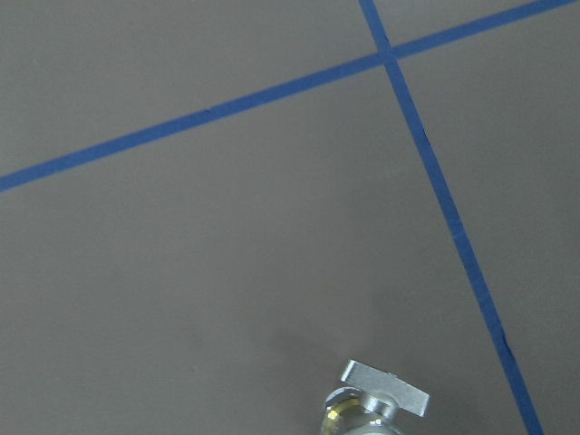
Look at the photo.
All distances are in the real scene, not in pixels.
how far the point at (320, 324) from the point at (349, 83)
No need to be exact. 15 centimetres
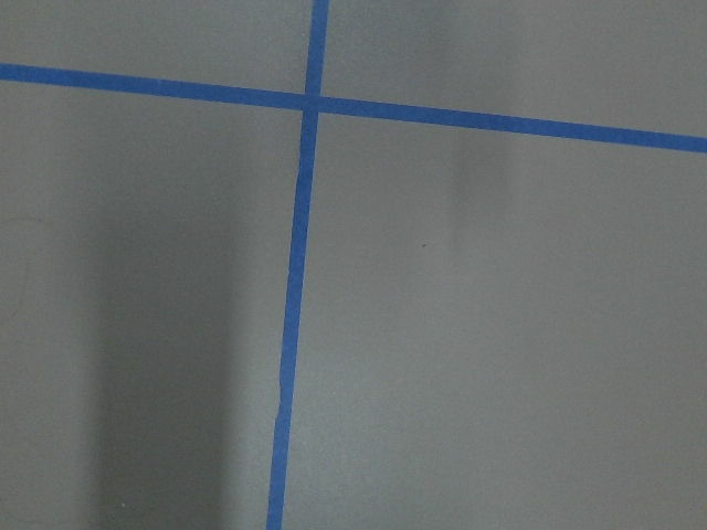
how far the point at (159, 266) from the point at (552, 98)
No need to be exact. 28 centimetres
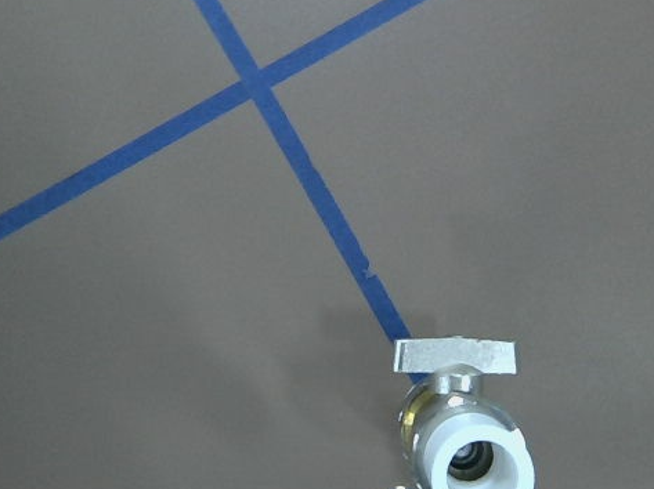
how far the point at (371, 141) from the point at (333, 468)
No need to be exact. 15 centimetres
